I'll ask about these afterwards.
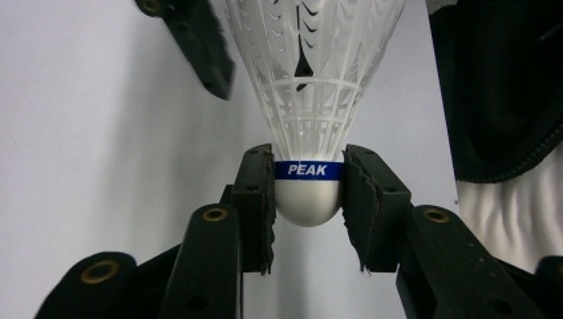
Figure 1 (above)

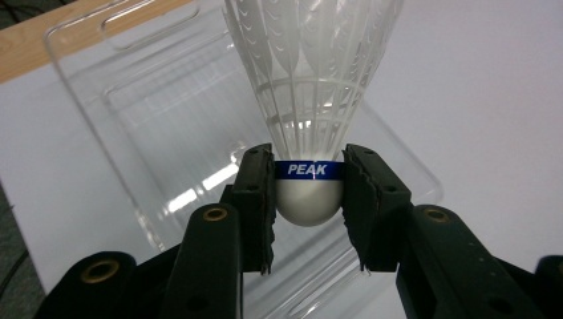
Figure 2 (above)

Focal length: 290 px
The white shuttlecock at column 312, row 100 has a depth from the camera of 9 cm.
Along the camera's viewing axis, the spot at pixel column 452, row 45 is 31 cm out.
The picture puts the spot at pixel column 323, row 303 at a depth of 22 cm.
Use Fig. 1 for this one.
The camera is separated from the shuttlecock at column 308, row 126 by 9 cm.
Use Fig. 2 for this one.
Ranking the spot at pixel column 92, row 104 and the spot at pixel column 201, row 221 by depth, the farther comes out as the spot at pixel column 92, row 104.
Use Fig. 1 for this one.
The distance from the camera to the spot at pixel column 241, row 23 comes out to 9 cm.
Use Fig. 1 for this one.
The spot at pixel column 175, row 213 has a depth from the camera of 19 cm.
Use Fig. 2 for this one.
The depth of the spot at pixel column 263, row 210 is 8 cm.
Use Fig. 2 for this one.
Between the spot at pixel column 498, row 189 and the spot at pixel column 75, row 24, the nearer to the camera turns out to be the spot at pixel column 498, row 189.
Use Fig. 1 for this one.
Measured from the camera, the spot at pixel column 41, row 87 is 23 cm away.
